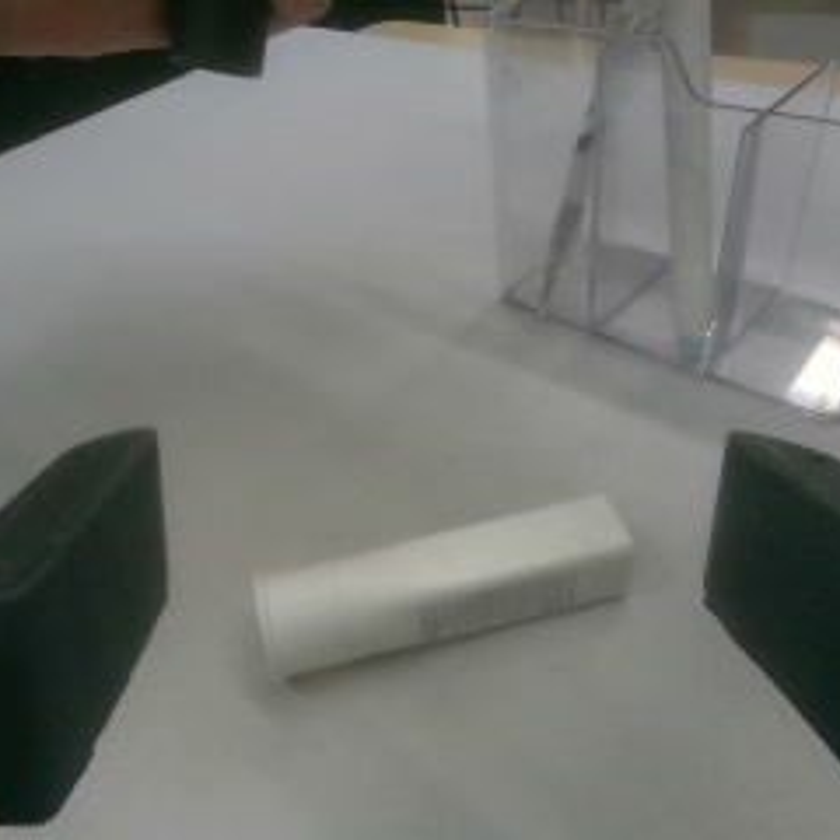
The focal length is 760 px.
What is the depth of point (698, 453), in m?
0.221
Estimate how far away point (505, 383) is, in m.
0.257
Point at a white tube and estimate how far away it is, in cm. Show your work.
Position in the image: (509, 568)
Edges: (264, 628), (629, 542)
Span in the image = sqrt((629 - 264)**2 + (628 - 542)**2) = 375 px
Physical span ~ 8.6 cm
Depth = focal length * physical span / span in the image = 760 * 8.6 / 375 = 17.4 cm
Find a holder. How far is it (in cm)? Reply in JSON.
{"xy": [736, 183], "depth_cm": 20.0}
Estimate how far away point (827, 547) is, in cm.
7.8
